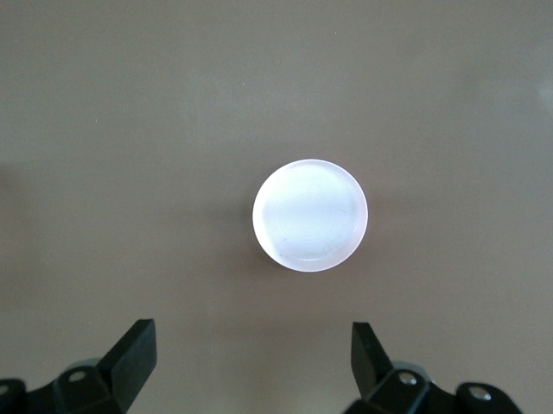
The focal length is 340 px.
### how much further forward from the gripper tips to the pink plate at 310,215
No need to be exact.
About 39 cm

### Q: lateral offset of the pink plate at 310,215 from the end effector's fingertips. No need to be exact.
Right by 7 cm

